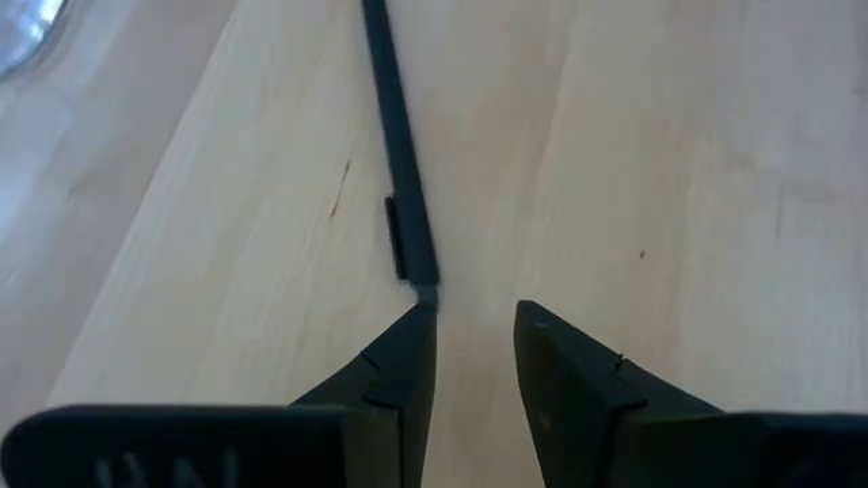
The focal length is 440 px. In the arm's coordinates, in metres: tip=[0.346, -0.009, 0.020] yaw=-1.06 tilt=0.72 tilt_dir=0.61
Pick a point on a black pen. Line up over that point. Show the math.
Black pen: pixel (404, 161)
Where the gripper would land: (479, 341)
Offset right in the picture: about -0.024 m
Offset up in the picture: about 0.062 m
Picture right, in the arm's axes = (cos(yaw), sin(yaw)) = (cos(-1.06), sin(-1.06)) = (0.489, -0.872)
Picture up, in the arm's axes = (-sin(yaw), cos(yaw)) = (0.872, 0.489)
Move = offset right * picture right + offset up * picture up = -0.024 * (0.489, -0.872) + 0.062 * (0.872, 0.489) = (0.042, 0.051) m
Target = tip + move = (0.346, -0.009) + (0.042, 0.051) = (0.388, 0.042) m
Distance to move = sqrt(0.042^2 + 0.051^2) = 0.066 m
Lined up already (within 0.02 m)? 0.066 >= 0.02, so no
